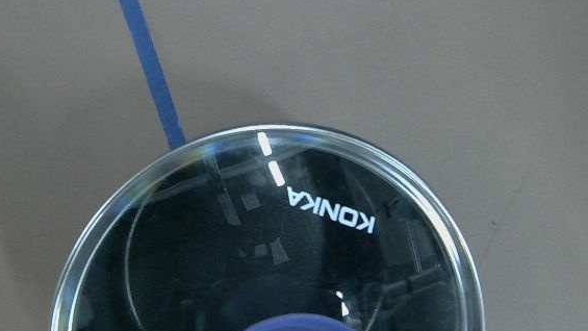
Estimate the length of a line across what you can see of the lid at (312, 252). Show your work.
Real size ≈ 17.1 cm
Opposite edges: (73, 252), (467, 252)
Size in the image = 467 - 73 = 394 px
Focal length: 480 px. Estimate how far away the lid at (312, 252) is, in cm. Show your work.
Depth = focal length * real size / size in the image = 480 * 17.1 / 394 = 20.8 cm
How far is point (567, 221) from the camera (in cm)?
30.0
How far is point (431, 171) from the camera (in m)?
0.290
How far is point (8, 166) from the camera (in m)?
0.265
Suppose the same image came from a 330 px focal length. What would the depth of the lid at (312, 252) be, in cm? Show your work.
Depth = focal length * real size / size in the image = 330 * 17.1 / 394 = 14.3 cm
